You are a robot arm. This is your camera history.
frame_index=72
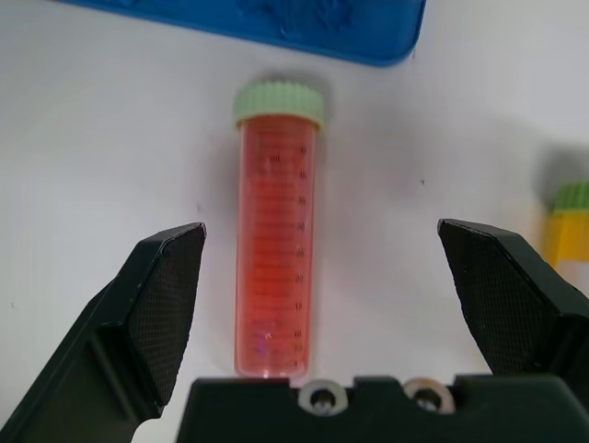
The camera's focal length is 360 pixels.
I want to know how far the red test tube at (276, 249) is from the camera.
The depth is 13.1 centimetres.

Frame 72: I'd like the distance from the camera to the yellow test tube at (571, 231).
Depth: 14.2 centimetres.

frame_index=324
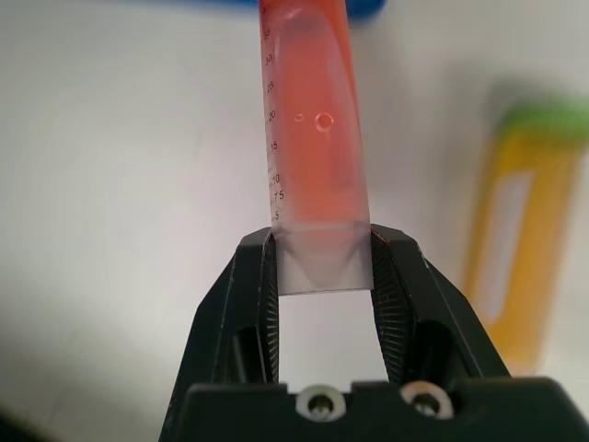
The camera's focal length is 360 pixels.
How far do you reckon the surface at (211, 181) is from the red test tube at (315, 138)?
They're about 10.2 centimetres apart.

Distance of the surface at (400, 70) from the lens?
It's about 17.1 centimetres away.

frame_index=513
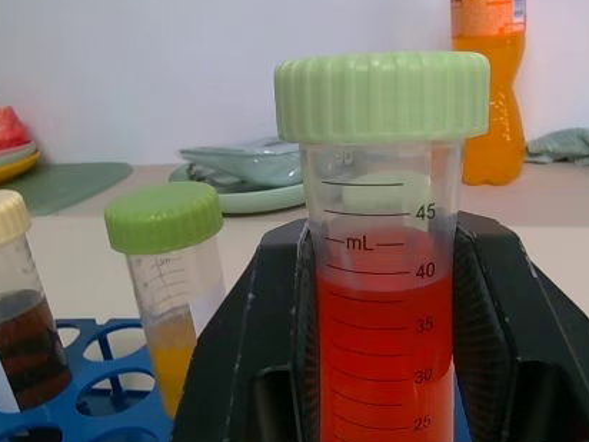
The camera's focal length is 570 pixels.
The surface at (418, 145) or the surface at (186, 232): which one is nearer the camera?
The surface at (418, 145) is nearer.

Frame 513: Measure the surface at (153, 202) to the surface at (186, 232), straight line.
Looks like 1.6 centimetres.

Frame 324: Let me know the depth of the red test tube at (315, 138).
Its depth is about 9.7 centimetres.

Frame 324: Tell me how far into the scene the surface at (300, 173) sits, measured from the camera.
I'd say 9.6 centimetres.

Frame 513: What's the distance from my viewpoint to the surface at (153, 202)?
That's 16.6 centimetres.

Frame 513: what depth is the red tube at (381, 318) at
It's about 9.0 centimetres away.

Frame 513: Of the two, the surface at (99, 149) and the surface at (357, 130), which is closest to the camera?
The surface at (357, 130) is the nearer one.

